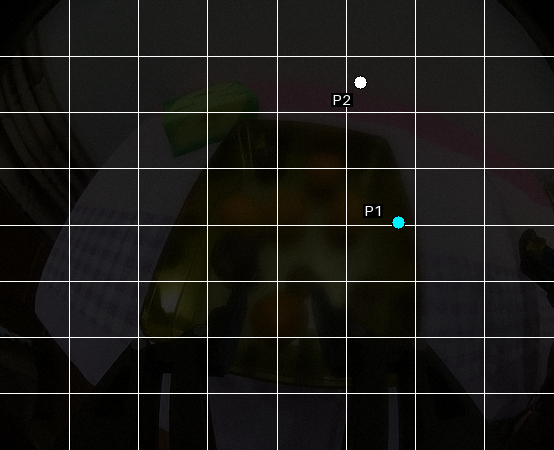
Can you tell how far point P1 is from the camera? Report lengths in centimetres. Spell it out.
seventeen centimetres

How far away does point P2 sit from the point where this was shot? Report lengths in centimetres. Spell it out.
thirty-six centimetres

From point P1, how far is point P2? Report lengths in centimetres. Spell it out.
thirty-nine centimetres

